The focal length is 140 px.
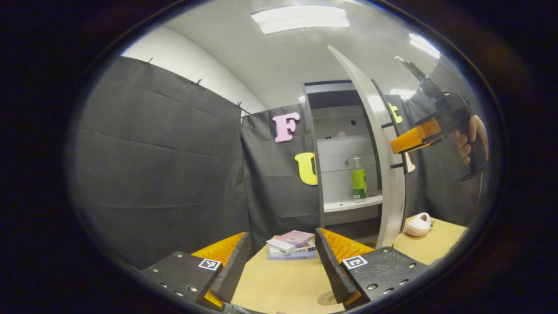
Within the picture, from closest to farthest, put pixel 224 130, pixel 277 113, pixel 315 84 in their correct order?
pixel 315 84, pixel 224 130, pixel 277 113

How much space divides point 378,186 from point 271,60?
2.50 meters

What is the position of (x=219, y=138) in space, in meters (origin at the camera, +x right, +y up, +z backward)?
(-0.503, 0.205, -1.126)

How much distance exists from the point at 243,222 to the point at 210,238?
37.1cm

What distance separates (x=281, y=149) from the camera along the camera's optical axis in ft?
4.20

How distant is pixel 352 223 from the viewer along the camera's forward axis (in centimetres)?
64.5

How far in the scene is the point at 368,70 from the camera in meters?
1.50

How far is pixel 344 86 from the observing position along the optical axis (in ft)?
1.87

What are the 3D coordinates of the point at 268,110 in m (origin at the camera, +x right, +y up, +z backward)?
(-0.103, 0.619, -1.502)

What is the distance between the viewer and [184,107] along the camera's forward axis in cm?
79.7

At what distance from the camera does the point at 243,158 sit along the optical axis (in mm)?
1345

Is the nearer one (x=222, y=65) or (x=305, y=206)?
(x=305, y=206)

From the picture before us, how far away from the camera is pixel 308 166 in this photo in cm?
115.5

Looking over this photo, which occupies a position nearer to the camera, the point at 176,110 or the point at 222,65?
the point at 176,110

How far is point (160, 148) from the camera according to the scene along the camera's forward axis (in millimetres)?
596

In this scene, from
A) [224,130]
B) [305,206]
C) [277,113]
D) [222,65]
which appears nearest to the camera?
[305,206]

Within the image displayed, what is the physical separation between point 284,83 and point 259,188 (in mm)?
2515

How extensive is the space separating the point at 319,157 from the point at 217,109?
103.3 cm

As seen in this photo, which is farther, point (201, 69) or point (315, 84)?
point (201, 69)

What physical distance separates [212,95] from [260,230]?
4.848 ft

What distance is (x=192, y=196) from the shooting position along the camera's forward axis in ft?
2.42

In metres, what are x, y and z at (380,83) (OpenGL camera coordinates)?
(1.947, 1.613, -1.728)

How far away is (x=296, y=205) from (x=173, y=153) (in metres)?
0.99
